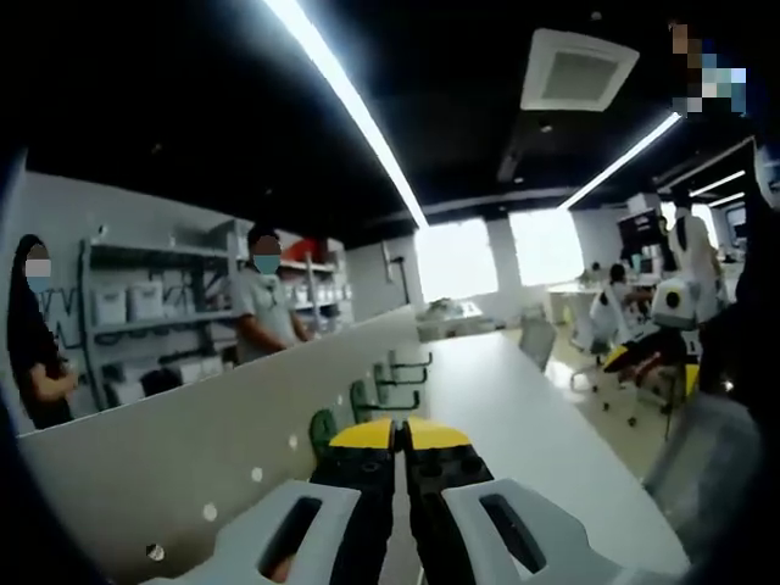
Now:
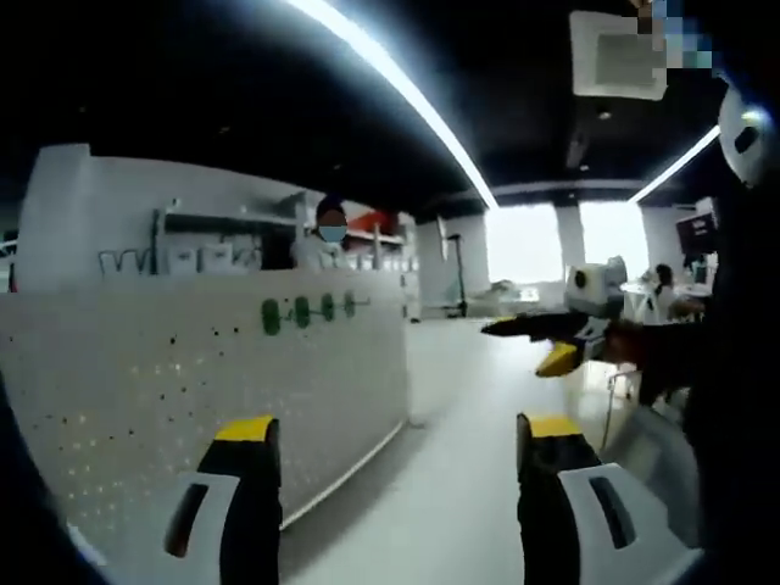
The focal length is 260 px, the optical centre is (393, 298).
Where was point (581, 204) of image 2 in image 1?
[512, 215]
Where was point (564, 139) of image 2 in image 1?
[498, 155]
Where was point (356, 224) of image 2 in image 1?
[287, 254]
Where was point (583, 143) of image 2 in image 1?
[516, 157]
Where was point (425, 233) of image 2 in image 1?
[356, 259]
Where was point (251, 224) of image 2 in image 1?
[181, 258]
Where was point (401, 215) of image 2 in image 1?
[330, 241]
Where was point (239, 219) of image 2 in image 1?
[169, 252]
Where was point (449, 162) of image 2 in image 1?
[383, 183]
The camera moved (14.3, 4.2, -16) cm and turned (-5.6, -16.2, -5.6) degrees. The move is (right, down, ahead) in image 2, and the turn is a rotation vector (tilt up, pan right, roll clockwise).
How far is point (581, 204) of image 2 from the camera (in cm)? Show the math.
In image 1: (512, 215)
Lens distortion: too large to triangulate
Estimated depth: about 400.8 cm
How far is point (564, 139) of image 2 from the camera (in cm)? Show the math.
In image 1: (498, 155)
Lens distortion: too large to triangulate
Estimated depth: about 259.5 cm
